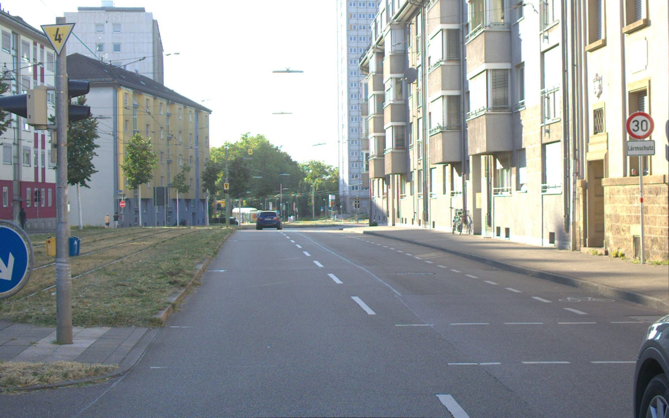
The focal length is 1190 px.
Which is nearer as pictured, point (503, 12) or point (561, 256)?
point (561, 256)

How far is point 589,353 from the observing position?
12.6m

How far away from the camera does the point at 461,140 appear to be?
1934 inches

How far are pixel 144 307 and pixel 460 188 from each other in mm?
37071

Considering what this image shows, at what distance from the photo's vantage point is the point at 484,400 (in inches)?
375

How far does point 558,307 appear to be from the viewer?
59.0 feet

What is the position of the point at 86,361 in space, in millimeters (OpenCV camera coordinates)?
(-2393, 1517, 11627)

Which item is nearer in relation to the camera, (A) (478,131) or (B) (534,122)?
(B) (534,122)

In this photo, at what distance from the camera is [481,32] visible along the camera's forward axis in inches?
1676

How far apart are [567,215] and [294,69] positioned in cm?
2812

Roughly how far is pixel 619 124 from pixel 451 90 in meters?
20.5

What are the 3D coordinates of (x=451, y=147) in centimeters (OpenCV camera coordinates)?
(491, -237, 4946)

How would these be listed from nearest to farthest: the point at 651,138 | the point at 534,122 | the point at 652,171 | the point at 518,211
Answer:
the point at 651,138, the point at 652,171, the point at 534,122, the point at 518,211

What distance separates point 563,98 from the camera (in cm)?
3386

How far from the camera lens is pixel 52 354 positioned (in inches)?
478

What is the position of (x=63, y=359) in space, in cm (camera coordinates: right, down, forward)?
(-265, 152, 1178)

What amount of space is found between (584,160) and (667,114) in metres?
6.40

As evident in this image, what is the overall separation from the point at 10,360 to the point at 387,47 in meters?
68.1

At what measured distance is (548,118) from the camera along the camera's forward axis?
35.7 m

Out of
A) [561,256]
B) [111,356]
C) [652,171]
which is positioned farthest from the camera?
[561,256]

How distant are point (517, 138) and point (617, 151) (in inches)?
409

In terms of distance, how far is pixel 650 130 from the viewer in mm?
25151
